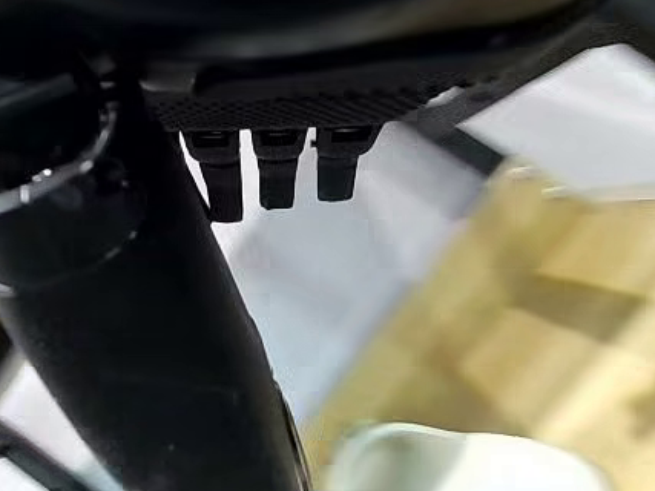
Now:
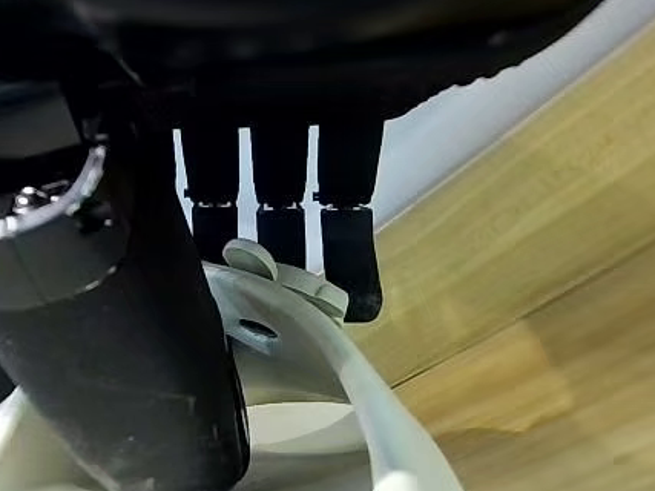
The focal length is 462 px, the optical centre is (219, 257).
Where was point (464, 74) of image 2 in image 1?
on the gripper
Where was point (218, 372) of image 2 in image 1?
on the gripper
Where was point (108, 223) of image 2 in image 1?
on the gripper
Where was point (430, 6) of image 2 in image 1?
on the gripper
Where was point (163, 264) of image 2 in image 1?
on the gripper
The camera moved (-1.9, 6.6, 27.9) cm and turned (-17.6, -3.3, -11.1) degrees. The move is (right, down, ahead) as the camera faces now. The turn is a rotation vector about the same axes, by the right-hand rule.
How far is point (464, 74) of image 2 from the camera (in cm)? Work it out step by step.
Match in image 1: it moves with the camera, so can't triangulate
Depth ≈ 5.9 cm
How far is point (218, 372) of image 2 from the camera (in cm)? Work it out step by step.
Match in image 1: it moves with the camera, so can't triangulate
Depth ≈ 7.9 cm
